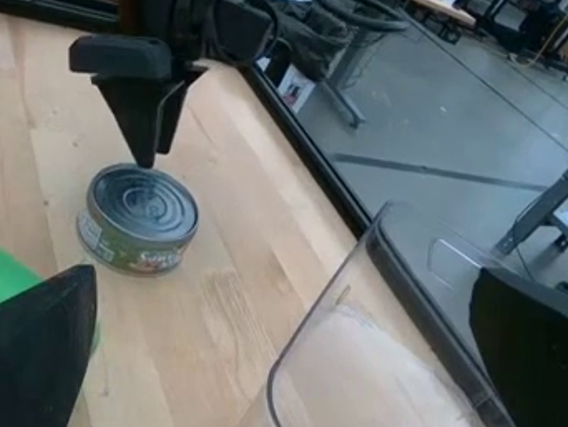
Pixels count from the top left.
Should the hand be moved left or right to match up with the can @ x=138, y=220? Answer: Left.
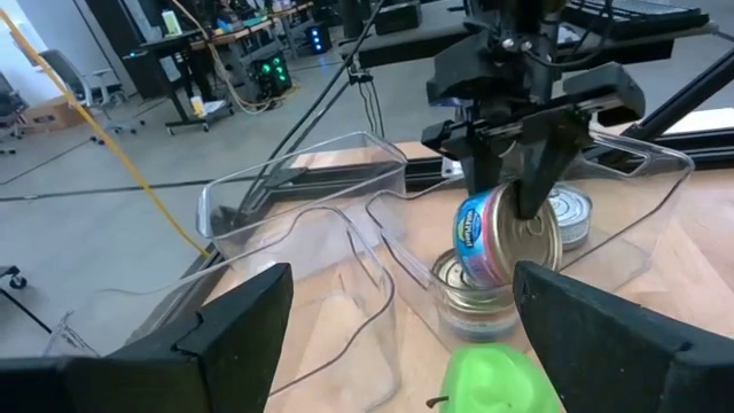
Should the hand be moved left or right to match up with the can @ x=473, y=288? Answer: Right.
